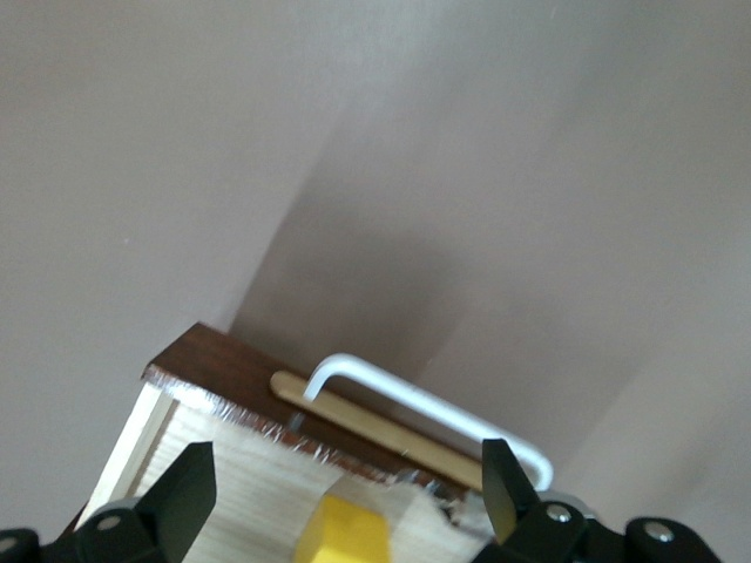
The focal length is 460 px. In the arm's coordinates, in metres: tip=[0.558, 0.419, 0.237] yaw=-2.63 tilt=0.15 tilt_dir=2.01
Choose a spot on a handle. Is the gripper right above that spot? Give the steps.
Handle: at (421, 405)
Where the gripper would land: (365, 280)
Offset right in the picture: about 0.037 m
Offset up in the picture: about -0.039 m
Picture right, in the arm's axes = (cos(yaw), sin(yaw)) = (cos(-2.63), sin(-2.63)) = (-0.872, -0.490)
Picture up, in the arm's axes = (-sin(yaw), cos(yaw)) = (0.490, -0.872)
Move = offset right * picture right + offset up * picture up = 0.037 * (-0.872, -0.490) + (-0.039) * (0.490, -0.872) = (-0.051, 0.016) m
New position = tip + move = (0.558, 0.419) + (-0.051, 0.016) = (0.507, 0.435) m
Distance to move = sqrt((-0.051)^2 + 0.016^2) = 0.053 m
Lined up (within 0.02 m)? 0.053 >= 0.02, so no
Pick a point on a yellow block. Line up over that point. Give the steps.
Yellow block: at (343, 534)
Where the gripper would land: (365, 280)
Offset right in the picture: about -0.013 m
Offset up in the picture: about -0.125 m
Picture right, in the arm's axes = (cos(yaw), sin(yaw)) = (cos(-2.63), sin(-2.63)) = (-0.872, -0.490)
Picture up, in the arm's axes = (-sin(yaw), cos(yaw)) = (0.490, -0.872)
Move = offset right * picture right + offset up * picture up = -0.013 * (-0.872, -0.490) + (-0.125) * (0.490, -0.872) = (-0.050, 0.115) m
New position = tip + move = (0.558, 0.419) + (-0.050, 0.115) = (0.508, 0.534) m
Distance to move = sqrt((-0.050)^2 + 0.115^2) = 0.125 m
Already lined up (within 0.02 m)? 0.125 >= 0.02, so no
